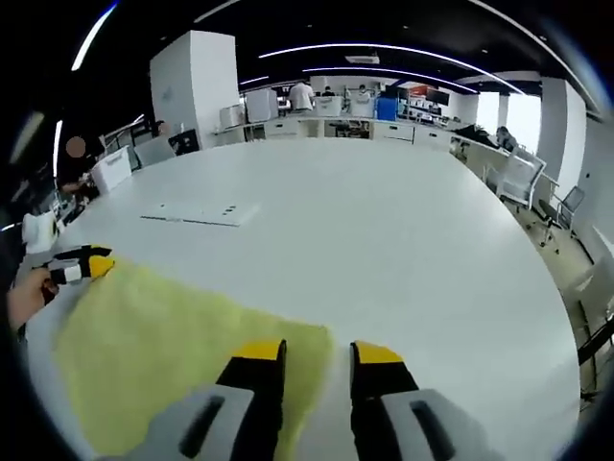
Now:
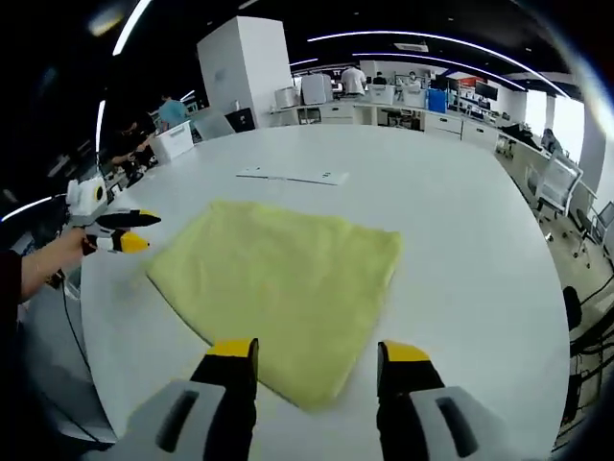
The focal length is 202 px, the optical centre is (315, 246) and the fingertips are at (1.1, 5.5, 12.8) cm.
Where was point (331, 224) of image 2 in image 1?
[211, 307]
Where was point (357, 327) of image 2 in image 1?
out of view
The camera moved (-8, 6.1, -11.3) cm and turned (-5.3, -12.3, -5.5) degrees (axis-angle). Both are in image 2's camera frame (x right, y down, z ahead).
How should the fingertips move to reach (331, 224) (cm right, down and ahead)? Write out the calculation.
In image 1: (211, 307)
Lens distortion: too large to triangulate
Depth: about 28.3 cm
Right of the camera = (x - centre x) * depth / focal length = (331 - 315) * 28.3 / 202 = 2.2 cm
Down from the camera = (y - centre y) * depth / focal length = (224 - 246) * 28.3 / 202 = -3.1 cm
From the fingertips = (right, down, depth) - fingertips = (2.2, -3.1, 28.3) - (1.1, 5.5, 12.8) = (1.1, -8.6, 15.5) cm
Between the fingers? no
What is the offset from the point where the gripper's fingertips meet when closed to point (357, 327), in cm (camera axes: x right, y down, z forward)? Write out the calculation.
In image 1: out of view, so can't triangulate
Depth: about 17.0 cm
Right of the camera: about 3.8 cm
Down from the camera: about 7.3 cm
From the fingertips = (right, down, depth) - fingertips = (3.8, 7.3, 17.0) - (1.1, 5.5, 12.8) = (2.7, 1.8, 4.2) cm
Between the fingers? no
